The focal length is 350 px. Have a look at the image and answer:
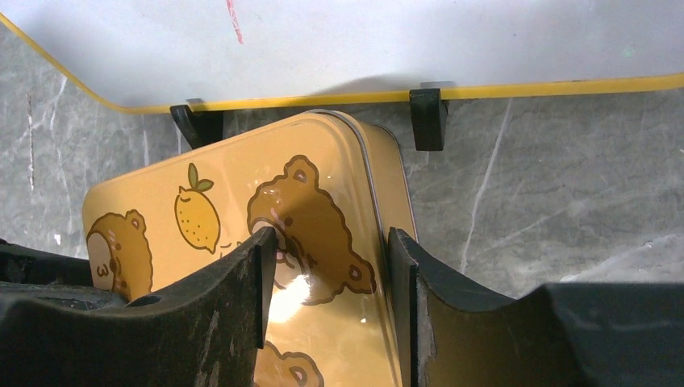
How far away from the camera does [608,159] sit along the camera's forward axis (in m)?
0.152

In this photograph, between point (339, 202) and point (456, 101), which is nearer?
point (339, 202)

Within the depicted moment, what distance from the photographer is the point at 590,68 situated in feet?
0.416

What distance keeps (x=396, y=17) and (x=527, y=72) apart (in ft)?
0.181

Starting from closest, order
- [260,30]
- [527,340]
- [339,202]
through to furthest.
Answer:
[527,340]
[339,202]
[260,30]

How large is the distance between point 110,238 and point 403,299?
17.7cm

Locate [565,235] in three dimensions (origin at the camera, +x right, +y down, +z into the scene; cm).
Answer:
(10.0, 2.0, 16.1)

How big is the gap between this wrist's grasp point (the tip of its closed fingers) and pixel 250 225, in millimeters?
39

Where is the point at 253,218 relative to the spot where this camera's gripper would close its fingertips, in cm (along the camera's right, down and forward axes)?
(-3.6, -0.7, 0.6)

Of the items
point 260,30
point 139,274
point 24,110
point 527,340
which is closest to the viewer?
point 527,340

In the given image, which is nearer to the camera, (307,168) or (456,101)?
(307,168)

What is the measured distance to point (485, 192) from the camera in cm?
17.4

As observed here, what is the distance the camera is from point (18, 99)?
14.39 inches

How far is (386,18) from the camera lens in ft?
0.442

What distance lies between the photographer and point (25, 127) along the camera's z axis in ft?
1.194

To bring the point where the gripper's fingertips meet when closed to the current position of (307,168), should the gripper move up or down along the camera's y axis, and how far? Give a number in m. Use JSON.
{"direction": "up", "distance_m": 0.028}

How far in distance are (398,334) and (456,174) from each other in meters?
0.088

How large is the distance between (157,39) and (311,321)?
16.3 centimetres

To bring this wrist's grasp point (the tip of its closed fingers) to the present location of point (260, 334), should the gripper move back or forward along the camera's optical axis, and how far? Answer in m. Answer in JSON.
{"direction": "back", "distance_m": 0.023}

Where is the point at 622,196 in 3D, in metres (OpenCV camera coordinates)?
(0.119, 0.002, 0.150)

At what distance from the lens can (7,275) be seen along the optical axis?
0.207m

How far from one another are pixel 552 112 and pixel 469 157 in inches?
1.62

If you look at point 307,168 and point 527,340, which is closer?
point 527,340

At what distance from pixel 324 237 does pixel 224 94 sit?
11.7cm

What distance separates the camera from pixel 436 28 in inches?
5.22

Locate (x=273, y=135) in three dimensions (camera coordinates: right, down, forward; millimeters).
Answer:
(-31, -23, 145)

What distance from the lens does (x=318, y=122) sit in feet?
0.445
